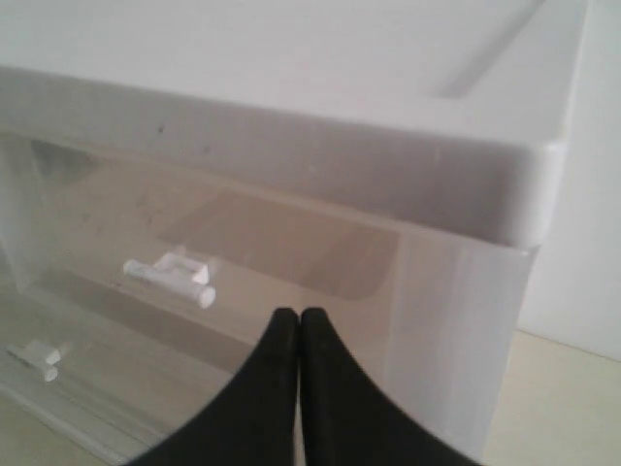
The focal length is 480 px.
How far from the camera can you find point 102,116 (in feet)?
0.420

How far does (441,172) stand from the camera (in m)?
0.089

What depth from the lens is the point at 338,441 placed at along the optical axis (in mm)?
64

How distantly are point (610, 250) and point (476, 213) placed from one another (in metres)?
0.275

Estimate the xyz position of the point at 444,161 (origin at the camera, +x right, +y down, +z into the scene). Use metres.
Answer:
(0.025, -0.009, 0.088)

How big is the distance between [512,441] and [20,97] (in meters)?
0.310

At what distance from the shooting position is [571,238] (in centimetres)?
31.7

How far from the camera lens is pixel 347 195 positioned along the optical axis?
0.100m

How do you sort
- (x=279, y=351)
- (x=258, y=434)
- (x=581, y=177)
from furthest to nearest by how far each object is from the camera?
(x=581, y=177)
(x=279, y=351)
(x=258, y=434)

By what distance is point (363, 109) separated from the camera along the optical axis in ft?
0.321

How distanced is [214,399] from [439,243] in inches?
2.25

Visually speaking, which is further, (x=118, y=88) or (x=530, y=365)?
(x=530, y=365)

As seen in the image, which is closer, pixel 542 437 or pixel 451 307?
pixel 451 307

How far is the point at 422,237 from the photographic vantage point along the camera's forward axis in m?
0.105

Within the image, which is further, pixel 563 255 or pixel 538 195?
pixel 563 255

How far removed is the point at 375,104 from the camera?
0.100 meters

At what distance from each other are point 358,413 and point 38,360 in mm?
196

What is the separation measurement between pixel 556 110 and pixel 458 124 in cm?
2.2

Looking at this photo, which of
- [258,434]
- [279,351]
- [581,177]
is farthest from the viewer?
[581,177]

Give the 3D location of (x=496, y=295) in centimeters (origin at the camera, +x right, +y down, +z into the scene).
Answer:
(4.2, 1.8, 10.7)

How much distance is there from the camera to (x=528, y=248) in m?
0.088

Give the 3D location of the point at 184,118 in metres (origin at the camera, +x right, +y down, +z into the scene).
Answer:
(-0.030, -0.022, 0.114)
